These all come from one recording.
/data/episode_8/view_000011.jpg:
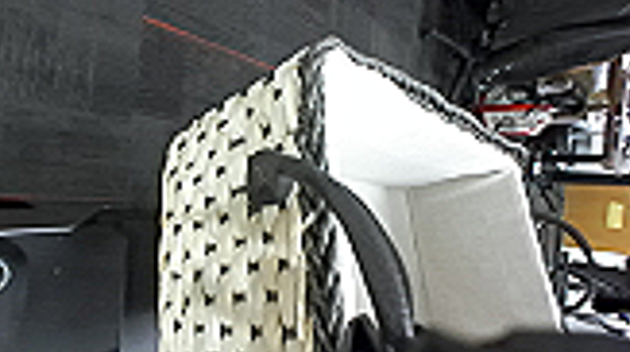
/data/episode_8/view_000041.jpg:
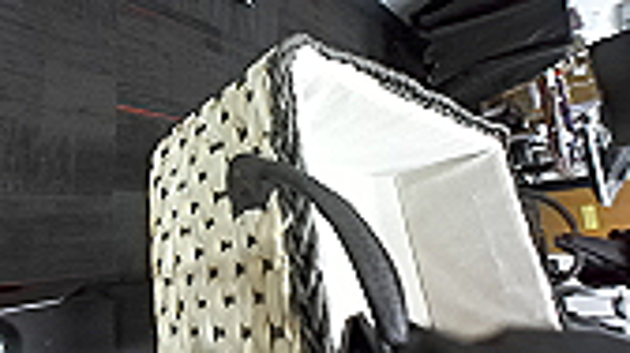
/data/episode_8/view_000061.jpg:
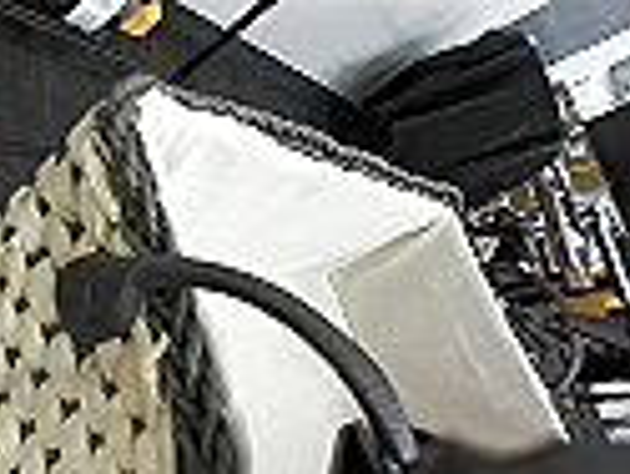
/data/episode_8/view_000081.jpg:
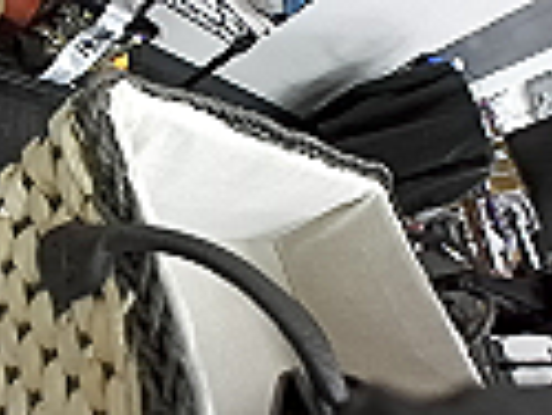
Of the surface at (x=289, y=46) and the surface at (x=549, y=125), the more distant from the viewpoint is the surface at (x=549, y=125).
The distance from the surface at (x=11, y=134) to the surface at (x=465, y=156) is 140.6 centimeters.
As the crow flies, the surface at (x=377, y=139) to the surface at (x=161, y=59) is 87.1 centimeters.
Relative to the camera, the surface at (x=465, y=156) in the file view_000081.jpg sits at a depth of 141.7 centimeters.
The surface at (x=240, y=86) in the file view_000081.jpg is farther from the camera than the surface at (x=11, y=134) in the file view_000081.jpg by 79.8 centimeters.
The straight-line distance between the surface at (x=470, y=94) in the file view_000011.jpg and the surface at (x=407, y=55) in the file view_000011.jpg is 65.6 centimeters.
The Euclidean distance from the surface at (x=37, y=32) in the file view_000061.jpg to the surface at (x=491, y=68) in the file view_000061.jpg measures 134.5 centimeters.
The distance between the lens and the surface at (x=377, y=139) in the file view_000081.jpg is 158.2 centimeters.
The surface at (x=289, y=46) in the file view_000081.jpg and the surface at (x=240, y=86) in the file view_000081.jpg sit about 30.5 centimeters from each other.
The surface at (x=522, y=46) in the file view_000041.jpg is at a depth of 136.7 centimeters.
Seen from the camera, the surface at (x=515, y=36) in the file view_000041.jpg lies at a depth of 137.6 centimeters.
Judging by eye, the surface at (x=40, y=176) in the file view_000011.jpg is 69.3 centimeters from the camera.
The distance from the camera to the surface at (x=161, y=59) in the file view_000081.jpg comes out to 143.8 centimeters.
